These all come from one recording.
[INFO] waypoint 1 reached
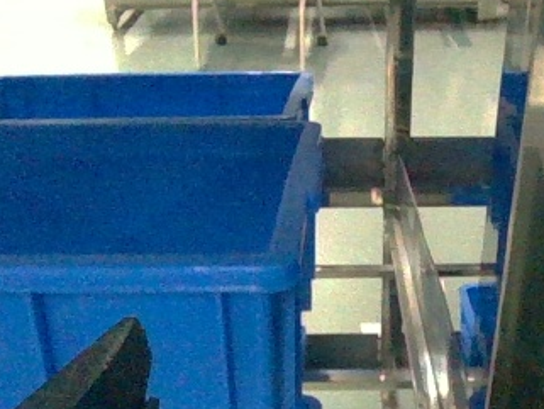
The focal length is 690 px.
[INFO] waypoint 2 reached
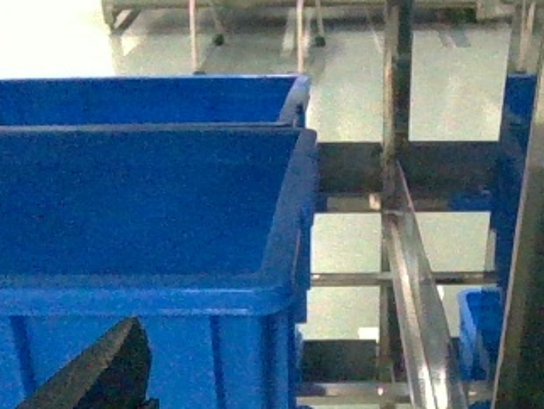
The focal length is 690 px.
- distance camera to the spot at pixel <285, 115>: 75.0 cm
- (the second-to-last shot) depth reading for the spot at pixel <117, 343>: 9.3 cm
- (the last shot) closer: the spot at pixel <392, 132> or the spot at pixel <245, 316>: The spot at pixel <245, 316>
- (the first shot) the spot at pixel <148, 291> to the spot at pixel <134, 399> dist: 26.6 cm
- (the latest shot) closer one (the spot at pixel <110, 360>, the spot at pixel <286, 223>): The spot at pixel <110, 360>
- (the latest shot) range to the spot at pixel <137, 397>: 9.8 cm
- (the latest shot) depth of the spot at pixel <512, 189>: 23.4 cm
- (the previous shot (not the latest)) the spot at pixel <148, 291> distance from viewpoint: 36.0 cm
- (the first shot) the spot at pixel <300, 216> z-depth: 42.3 cm
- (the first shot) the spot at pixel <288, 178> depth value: 49.9 cm
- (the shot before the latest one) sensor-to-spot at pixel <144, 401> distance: 10.3 cm
